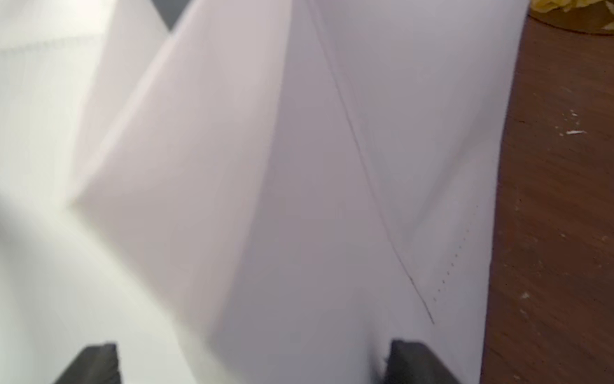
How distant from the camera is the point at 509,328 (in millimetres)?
289

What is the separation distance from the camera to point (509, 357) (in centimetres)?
28.1

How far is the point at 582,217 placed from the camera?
31.6 centimetres

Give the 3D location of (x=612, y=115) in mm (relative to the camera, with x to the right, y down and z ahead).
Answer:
(204, -52, 351)

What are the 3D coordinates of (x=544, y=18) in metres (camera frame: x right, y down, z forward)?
(0.191, -0.135, 0.401)

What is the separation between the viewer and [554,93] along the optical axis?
0.371 meters

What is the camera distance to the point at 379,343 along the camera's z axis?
106mm

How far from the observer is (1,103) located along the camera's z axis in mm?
106

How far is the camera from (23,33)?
9.8 cm

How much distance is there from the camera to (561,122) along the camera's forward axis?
35.6 cm

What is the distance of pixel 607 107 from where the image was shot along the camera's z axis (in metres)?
0.356

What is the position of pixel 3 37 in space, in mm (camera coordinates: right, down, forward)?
(-72, -34, 98)
